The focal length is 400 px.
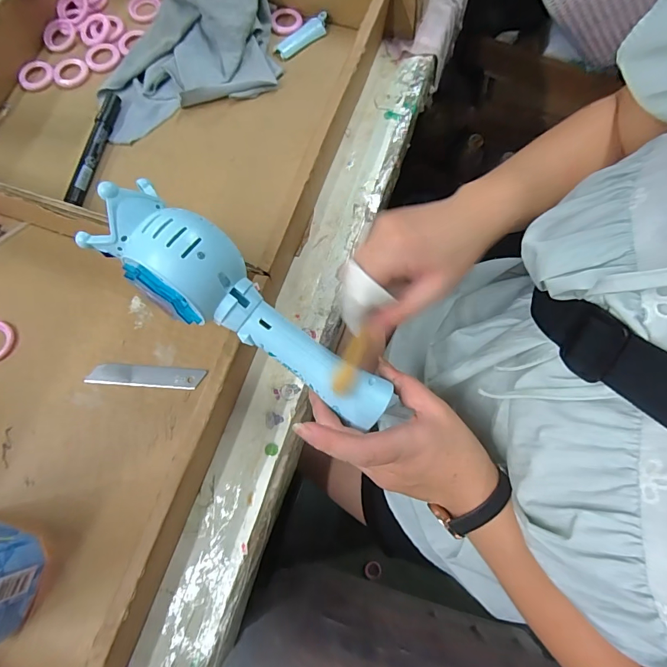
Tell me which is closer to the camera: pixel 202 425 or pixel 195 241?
pixel 195 241

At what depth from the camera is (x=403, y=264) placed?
26.3 cm

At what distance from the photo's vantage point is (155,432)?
1.083 ft

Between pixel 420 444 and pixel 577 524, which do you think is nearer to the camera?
pixel 577 524

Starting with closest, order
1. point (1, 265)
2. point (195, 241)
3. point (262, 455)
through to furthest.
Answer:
point (195, 241) → point (262, 455) → point (1, 265)

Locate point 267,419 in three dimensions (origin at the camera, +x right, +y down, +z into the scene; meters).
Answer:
(-0.056, 0.073, 0.338)

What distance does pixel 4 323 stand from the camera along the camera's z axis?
0.355 meters

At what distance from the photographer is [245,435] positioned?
0.335 m

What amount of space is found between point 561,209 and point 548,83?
0.691 metres

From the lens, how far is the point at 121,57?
43.9 centimetres

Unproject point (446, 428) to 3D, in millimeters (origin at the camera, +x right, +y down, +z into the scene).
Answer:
(79, 66, 278)

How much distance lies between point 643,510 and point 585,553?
0.126 ft

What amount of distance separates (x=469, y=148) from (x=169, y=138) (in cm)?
71.8

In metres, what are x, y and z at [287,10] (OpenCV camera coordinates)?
(-0.053, -0.370, 0.456)

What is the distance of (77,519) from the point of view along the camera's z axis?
31.2cm

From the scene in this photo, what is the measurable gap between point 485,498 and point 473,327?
0.144m

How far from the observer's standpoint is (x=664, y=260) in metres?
0.197

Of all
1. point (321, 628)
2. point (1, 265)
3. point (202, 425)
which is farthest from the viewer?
point (321, 628)

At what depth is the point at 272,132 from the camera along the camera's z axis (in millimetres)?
413

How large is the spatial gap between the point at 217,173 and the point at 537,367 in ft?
1.112

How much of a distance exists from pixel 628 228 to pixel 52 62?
0.574 meters

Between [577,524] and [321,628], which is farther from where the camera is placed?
[321,628]

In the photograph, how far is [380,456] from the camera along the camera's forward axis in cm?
24.4
